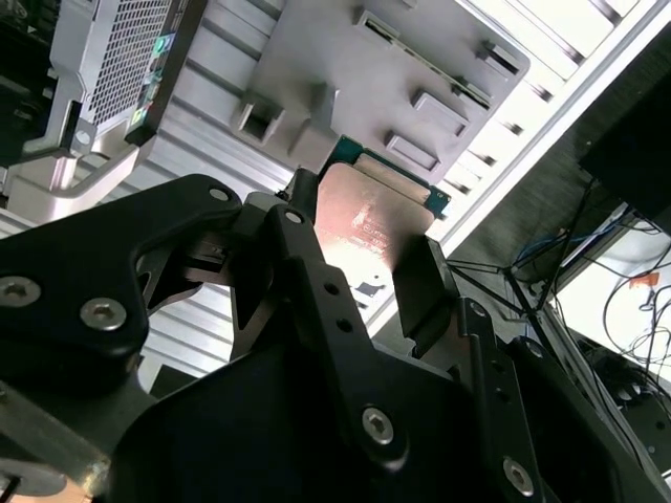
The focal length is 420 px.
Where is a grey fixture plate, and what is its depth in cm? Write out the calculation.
Pixel: (322, 42)
Edges: (256, 69), (503, 99)
Size in pixels = sqrt((503 - 256)**2 + (99 - 69)**2) = 249 px
Actual size ~ 23.7 cm
Distance from the camera = focal length * actual size / size in pixels = 420 * 23.7 / 249 = 40.0 cm
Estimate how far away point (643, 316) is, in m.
1.464
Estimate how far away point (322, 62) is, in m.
0.383
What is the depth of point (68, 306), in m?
0.061
